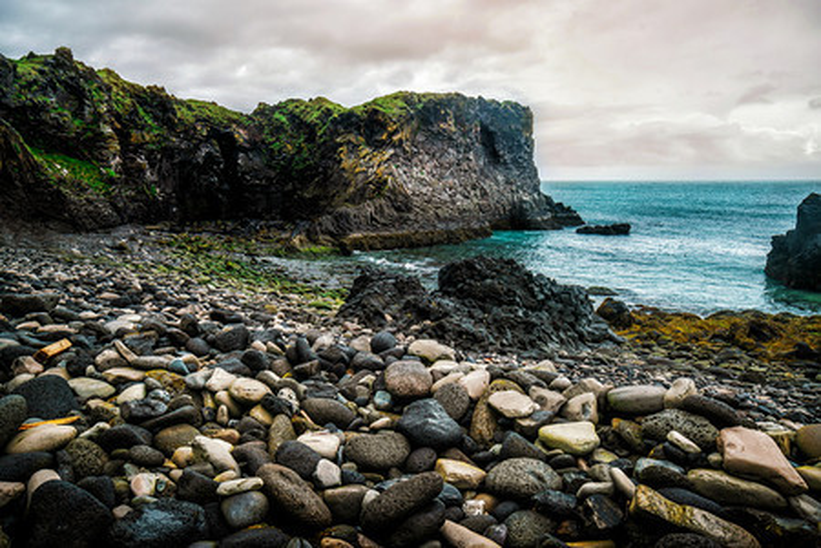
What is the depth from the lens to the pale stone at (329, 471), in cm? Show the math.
Edge pixels: (325, 458), (325, 488)
Actual size parallel to the image plane ≈ 21.9 cm
Size in pixels = 488 - 458 = 30 px
Focal length ≈ 410 px
Depth = focal length * actual size / size in pixels = 410 * 21.9 / 30 = 299.3 cm
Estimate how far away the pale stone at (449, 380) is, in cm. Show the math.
Edge pixels: (430, 389), (464, 373)
Actual size parallel to the image plane ≈ 38.8 cm
Size in pixels = sqrt((464 - 430)^2 + (389 - 373)^2) = 38 px
Depth = focal length * actual size / size in pixels = 410 * 38.8 / 38 = 418.6 cm
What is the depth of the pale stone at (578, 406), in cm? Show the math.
Edge pixels: (561, 411), (598, 411)
Actual size parallel to the image plane ≈ 34.8 cm
Size in pixels = 598 - 561 = 37 px
Depth = focal length * actual size / size in pixels = 410 * 34.8 / 37 = 385.6 cm
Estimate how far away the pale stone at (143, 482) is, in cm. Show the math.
Edge pixels: (129, 484), (156, 484)
Actual size parallel to the image plane ≈ 17.4 cm
Size in pixels = 156 - 129 = 27 px
Depth = focal length * actual size / size in pixels = 410 * 17.4 / 27 = 264.2 cm
